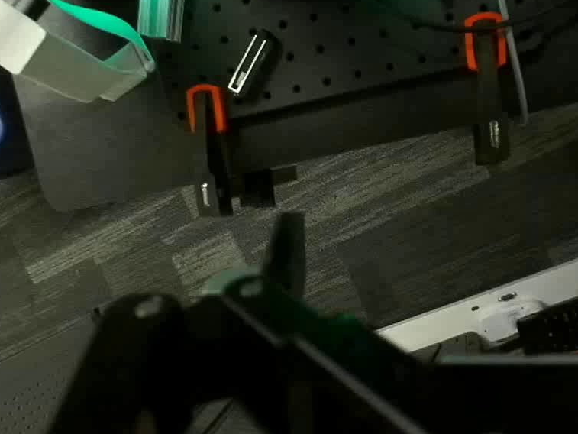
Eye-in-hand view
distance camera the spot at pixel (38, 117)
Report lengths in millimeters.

About 517 mm.

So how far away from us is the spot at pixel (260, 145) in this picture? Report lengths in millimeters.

About 449 mm.

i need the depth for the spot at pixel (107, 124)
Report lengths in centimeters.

About 49.4 cm.

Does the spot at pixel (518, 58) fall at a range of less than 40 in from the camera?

Yes.

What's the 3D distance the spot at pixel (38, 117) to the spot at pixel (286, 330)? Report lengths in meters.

About 0.484 m.

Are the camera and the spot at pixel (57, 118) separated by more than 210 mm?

Yes.

